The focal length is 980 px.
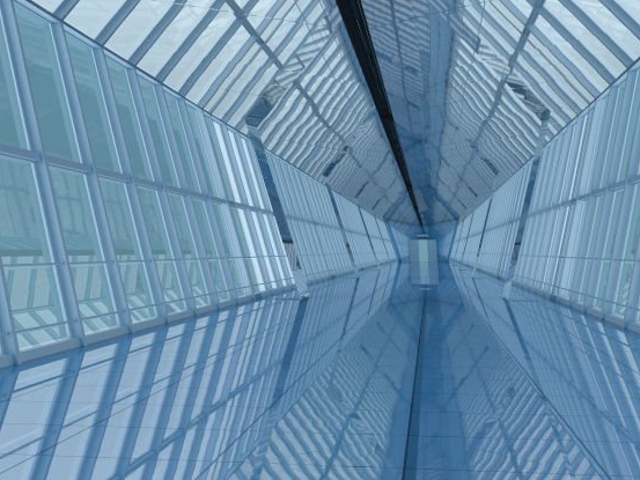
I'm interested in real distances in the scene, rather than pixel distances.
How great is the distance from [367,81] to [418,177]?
21524 mm

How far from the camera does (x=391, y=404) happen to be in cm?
798

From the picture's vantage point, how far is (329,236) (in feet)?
144

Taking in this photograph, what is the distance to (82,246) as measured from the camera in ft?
98.2

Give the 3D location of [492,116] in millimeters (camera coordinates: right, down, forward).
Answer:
(3910, -2757, 22689)

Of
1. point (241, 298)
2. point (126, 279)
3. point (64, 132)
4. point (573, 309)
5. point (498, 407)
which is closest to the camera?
point (498, 407)

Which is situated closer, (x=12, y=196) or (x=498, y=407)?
(x=498, y=407)

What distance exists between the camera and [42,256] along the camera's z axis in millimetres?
30242

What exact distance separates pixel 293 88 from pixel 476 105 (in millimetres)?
4619

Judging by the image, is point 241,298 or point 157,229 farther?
point 157,229

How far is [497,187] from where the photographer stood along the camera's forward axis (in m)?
43.1

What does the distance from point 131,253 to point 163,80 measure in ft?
36.9

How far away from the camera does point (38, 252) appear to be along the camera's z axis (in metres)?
30.3

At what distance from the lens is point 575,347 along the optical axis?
1261 centimetres

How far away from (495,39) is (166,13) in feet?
15.2

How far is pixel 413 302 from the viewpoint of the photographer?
23.1 meters

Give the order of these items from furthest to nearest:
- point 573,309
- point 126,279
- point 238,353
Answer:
1. point 126,279
2. point 573,309
3. point 238,353

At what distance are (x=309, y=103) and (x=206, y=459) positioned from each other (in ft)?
45.7

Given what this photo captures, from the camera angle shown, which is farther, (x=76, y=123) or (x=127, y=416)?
(x=76, y=123)

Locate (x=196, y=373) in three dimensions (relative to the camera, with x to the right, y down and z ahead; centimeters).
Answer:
(-116, 117, 982)

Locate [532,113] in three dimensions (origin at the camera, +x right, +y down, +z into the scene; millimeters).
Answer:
(5069, -2961, 23899)

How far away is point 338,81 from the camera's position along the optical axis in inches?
617

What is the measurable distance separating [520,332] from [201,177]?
9.68 m
